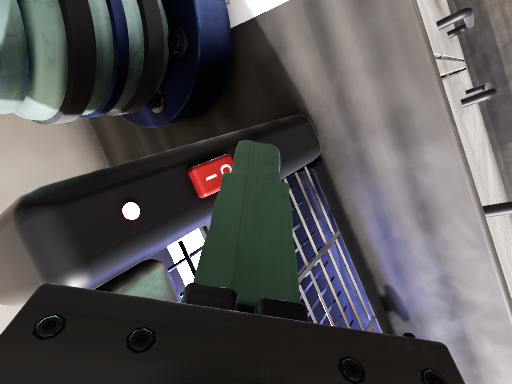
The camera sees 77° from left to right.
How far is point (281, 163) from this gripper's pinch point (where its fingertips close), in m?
0.061

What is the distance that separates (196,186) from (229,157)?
0.082ft

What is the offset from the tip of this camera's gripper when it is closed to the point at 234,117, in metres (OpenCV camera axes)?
(-0.023, -0.059, 0.166)

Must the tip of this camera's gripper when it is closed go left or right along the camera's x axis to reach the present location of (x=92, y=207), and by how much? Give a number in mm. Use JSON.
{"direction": "left", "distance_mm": 62}

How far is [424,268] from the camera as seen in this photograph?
27.5cm

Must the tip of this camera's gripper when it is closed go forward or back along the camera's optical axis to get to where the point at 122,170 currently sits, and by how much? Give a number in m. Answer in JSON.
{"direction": "back", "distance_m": 0.030}

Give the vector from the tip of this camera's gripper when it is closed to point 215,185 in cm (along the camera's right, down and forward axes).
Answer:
(-2.1, 1.5, -0.5)

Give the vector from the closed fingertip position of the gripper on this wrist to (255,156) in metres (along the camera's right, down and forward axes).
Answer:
(-0.001, 0.002, -0.020)

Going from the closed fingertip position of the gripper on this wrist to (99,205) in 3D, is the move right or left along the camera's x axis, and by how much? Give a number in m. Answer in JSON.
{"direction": "left", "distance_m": 0.060}

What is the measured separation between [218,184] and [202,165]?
0.041 ft

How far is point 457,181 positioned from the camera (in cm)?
24.1

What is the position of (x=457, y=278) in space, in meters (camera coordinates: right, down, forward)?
(0.165, 0.071, 0.263)

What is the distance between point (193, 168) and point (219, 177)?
1.5 cm

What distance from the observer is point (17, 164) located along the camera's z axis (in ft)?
1.365

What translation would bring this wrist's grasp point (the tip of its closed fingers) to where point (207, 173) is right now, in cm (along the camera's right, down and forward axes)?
(-2.5, 0.9, -0.7)

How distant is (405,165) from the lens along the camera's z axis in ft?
0.844

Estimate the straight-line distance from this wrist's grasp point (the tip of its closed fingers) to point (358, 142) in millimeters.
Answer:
138

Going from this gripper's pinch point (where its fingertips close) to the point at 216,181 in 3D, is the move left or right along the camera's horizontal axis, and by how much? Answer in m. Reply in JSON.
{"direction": "left", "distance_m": 0.020}

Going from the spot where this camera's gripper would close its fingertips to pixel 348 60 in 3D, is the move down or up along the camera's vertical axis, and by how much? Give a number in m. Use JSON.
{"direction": "up", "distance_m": 0.086}

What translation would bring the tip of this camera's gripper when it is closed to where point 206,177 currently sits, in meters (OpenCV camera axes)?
(-0.025, 0.011, -0.008)
